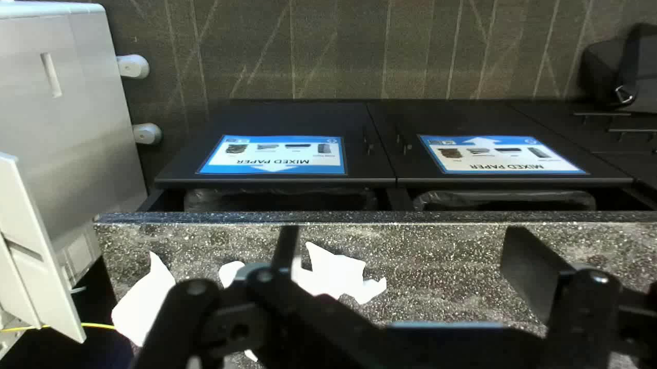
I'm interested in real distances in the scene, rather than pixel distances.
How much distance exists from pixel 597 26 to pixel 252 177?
1.173 meters

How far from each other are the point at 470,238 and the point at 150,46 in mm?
1139

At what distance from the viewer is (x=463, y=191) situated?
27.30 inches

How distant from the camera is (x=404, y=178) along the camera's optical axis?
698 mm

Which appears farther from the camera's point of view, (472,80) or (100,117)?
(472,80)

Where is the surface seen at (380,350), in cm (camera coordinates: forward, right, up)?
(7.6, 1.0, -3.4)

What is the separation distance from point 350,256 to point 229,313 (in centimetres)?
47.3

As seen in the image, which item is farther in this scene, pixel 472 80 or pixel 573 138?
pixel 472 80

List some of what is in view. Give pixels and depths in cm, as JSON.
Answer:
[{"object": "bin", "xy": [202, 199], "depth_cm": 74.9}]

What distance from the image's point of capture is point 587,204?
0.702 m

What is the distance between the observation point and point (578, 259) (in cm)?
56.1

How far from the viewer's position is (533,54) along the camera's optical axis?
3.981 ft

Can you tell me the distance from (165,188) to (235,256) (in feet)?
0.805

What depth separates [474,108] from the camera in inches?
46.02

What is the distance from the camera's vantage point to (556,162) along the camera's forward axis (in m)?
0.764

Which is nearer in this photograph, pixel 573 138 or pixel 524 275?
pixel 524 275

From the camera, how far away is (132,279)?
0.590m

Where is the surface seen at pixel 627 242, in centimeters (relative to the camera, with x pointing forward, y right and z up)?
(54.9, 43.5, -8.4)
